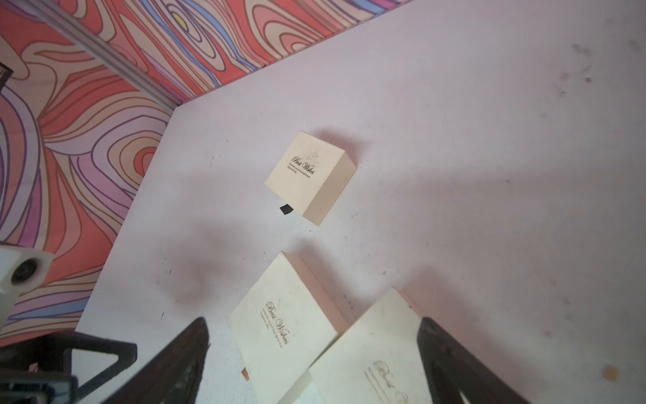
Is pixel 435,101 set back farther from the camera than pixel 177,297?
no
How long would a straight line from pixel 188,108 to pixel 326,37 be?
Pixel 326,37 lies at a distance from pixel 188,108 of about 43.0 cm.
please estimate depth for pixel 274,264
The distance from the camera to pixel 274,264 is 23.5 cm.
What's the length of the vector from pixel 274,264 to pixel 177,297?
distance from pixel 274,264 to pixel 177,297 is roughly 22.6 cm
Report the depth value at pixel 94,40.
The estimated depth of pixel 94,40 from the camera is 56.8 cm.
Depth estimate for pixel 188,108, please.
In this image, the depth of pixel 188,108 is roughly 63.5 cm.
